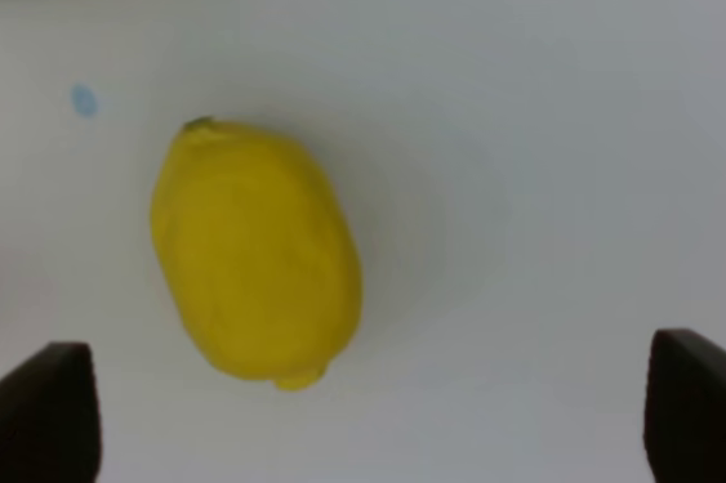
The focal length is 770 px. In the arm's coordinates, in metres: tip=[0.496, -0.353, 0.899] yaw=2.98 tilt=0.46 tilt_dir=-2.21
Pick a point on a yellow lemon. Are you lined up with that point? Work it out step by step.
Yellow lemon: at (255, 253)
Where the gripper would land: (279, 291)
Offset right in the image ≈ -0.007 m
Offset up in the image ≈ 0.011 m
Image right, in the arm's axes = (cos(yaw), sin(yaw)) = (cos(2.98), sin(2.98)) = (-0.987, 0.161)
Image up, in the arm's axes = (-sin(yaw), cos(yaw)) = (-0.161, -0.987)
Move = offset right × image right + offset up × image up = -0.007 × (-0.987, 0.161) + 0.011 × (-0.161, -0.987) = (0.005, -0.012) m
New position = tip + move = (0.496, -0.353) + (0.005, -0.012) = (0.501, -0.365) m
Length of the move = √(0.005² + (-0.012)²) = 0.013 m
Lined up (within 0.02 m)? 0.013 < 0.02, so yes
